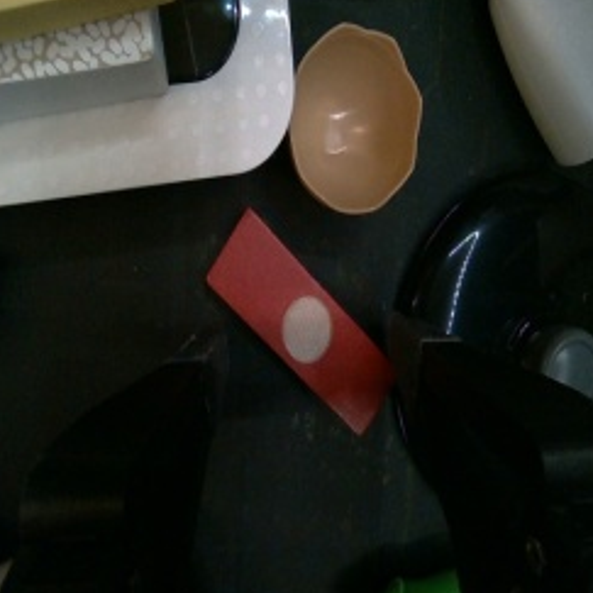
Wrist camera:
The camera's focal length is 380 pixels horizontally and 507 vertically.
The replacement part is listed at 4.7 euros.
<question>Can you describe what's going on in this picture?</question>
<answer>Two dark gripper jaws reach in over a dark surface, with a red rectangular piece bearing a pale oval lying between them. Around it are a small tan bowl with a wavy rim, part of a white tray holding some items, and a shiny black rounded object with a grey knob. A white object and a bit of something green also show at the edges.</answer>
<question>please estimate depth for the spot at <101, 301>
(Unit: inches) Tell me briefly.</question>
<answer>The camera is 5.4 inches from the spot at <101, 301>.</answer>
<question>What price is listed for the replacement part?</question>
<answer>4.7 euros</answer>
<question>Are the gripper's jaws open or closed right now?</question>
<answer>They're open.</answer>
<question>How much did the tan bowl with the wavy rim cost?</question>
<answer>The photo can't tell me that.</answer>
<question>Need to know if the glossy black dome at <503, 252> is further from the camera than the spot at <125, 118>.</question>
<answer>yes</answer>
